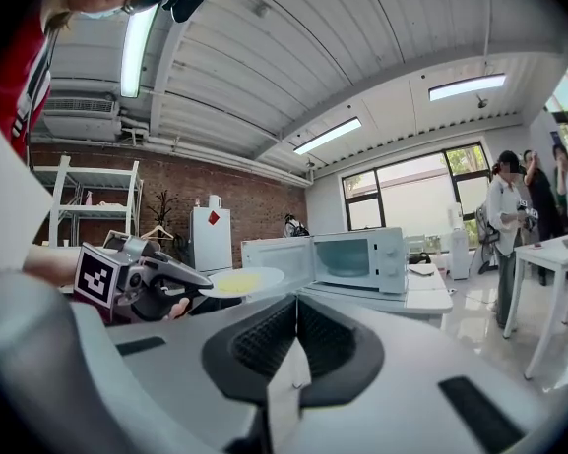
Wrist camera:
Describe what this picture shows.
A wide-angle view from a gripper shows a bright room with a white appliance with its door open on a table, another gripper holding a plate, and people standing on the right.
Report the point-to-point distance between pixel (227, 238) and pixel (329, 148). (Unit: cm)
258
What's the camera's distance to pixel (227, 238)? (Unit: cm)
196
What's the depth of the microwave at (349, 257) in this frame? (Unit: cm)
67
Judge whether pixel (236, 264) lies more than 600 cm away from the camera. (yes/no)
no
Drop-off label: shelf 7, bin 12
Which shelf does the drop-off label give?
The label gives shelf 7.
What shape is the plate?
Round
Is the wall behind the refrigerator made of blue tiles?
No, the wall behind the refrigerator is reddish-brown brick.
